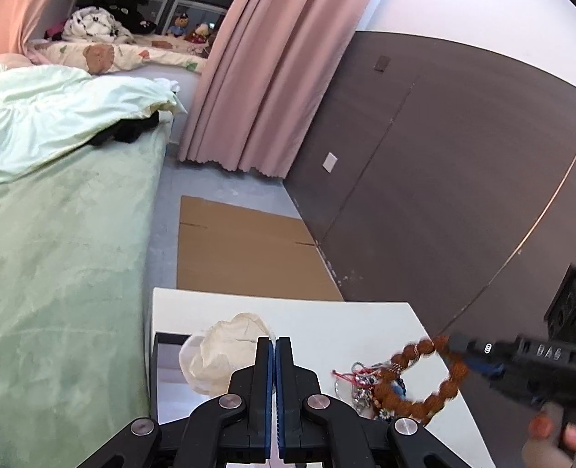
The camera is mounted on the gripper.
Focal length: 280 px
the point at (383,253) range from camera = 101.4 cm.
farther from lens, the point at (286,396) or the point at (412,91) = The point at (412,91).
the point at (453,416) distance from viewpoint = 29.6 cm.
